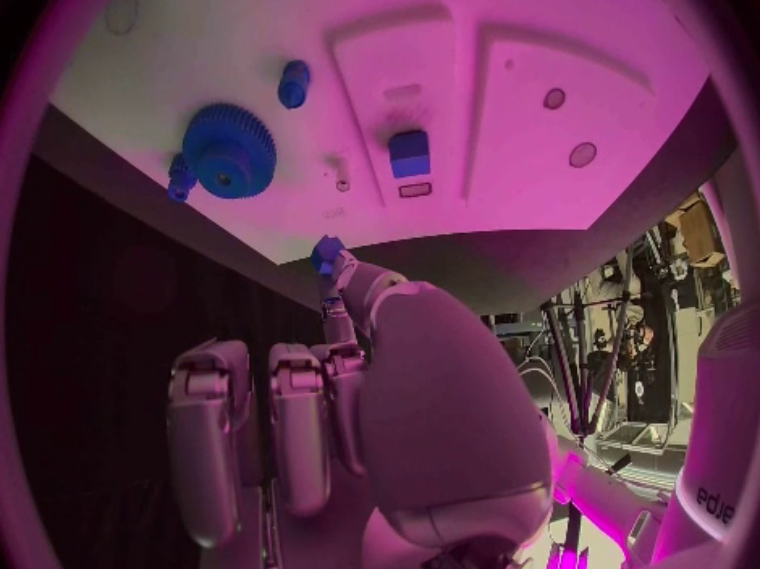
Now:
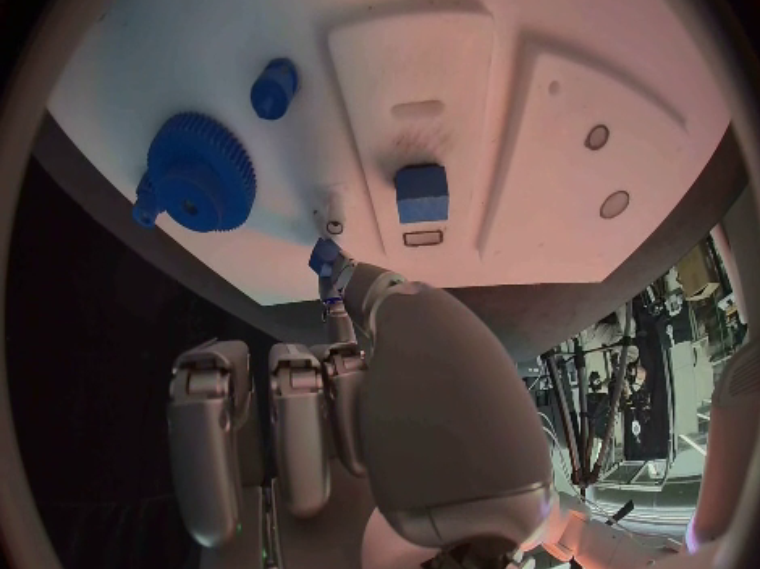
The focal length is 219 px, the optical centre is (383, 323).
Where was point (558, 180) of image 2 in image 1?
[526, 136]
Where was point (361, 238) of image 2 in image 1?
[364, 193]
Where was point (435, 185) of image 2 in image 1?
[421, 147]
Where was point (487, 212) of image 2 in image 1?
[467, 165]
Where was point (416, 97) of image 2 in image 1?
[400, 84]
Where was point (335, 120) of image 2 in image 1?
[340, 103]
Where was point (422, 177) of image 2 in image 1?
[410, 141]
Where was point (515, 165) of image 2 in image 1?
[485, 126]
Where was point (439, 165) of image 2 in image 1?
[422, 131]
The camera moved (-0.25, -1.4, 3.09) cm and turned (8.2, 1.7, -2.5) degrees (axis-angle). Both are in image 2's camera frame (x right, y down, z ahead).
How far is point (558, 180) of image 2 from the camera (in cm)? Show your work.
Match in image 1: (526, 136)
Lens distortion: too large to triangulate
Depth by eye ≈ 8.2 cm
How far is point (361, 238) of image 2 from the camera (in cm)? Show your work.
Match in image 1: (364, 193)
Lens distortion: too large to triangulate
Depth by eye ≈ 14.0 cm
